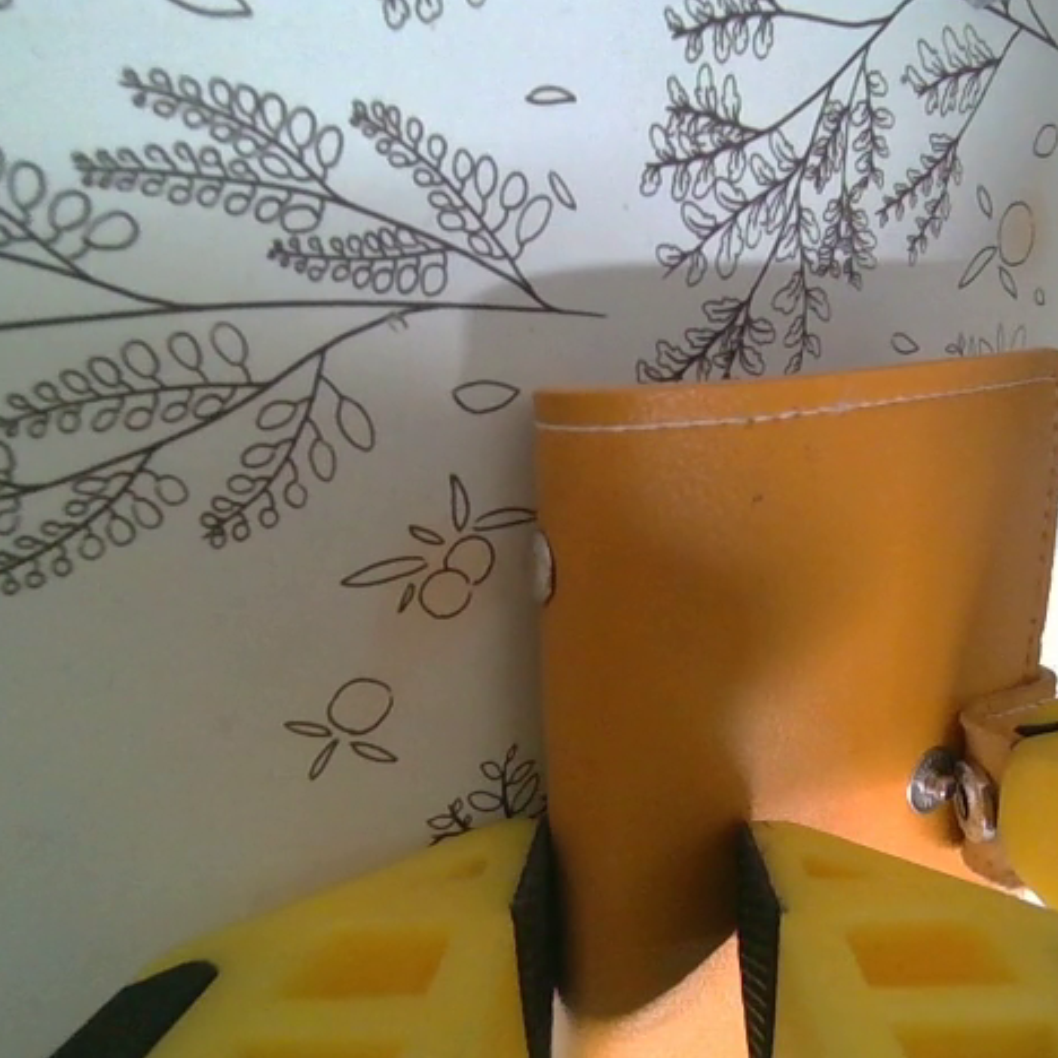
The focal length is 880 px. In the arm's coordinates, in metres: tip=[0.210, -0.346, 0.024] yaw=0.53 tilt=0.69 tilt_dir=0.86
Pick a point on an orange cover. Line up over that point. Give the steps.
Orange cover: pixel (792, 652)
Spot straight below the gripper: (646, 861)
Offset right in the image ≈ 0.013 m
Offset up in the image ≈ 0.024 m
Image right, in the arm's axes = (cos(yaw), sin(yaw)) = (cos(0.53), sin(0.53)) = (0.863, 0.506)
Image up, in the arm's axes = (-sin(yaw), cos(yaw)) = (-0.506, 0.863)
Move = offset right · image right + offset up · image up = 0.013 · (0.863, 0.506) + 0.024 · (-0.506, 0.863) = (-0.001, 0.027) m
Target = tip + move = (0.210, -0.346) + (-0.001, 0.027) = (0.209, -0.319) m
Length of the move = √((-0.001)² + 0.027²) = 0.027 m
Already lined up (within 0.02 m)? 0.027 ≥ 0.02, so no
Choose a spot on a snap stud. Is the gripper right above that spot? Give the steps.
Snap stud: pixel (937, 783)
Spot straight below the gripper: (646, 861)
Offset right in the image ≈ 0.038 m
Offset up in the image ≈ 0.000 m
Image right, in the arm's axes = (cos(yaw), sin(yaw)) = (cos(0.53), sin(0.53)) = (0.863, 0.506)
Image up, in the arm's axes = (-sin(yaw), cos(yaw)) = (-0.506, 0.863)
Move = offset right · image right + offset up · image up = 0.038 · (0.863, 0.506) + 0.000 · (-0.506, 0.863) = (0.033, 0.019) m
Target = tip + move = (0.210, -0.346) + (0.033, 0.019) = (0.243, -0.327) m
Length of the move = √(0.033² + 0.019²) = 0.038 m
Lined up (within 0.02 m)? 0.038 ≥ 0.02, so no
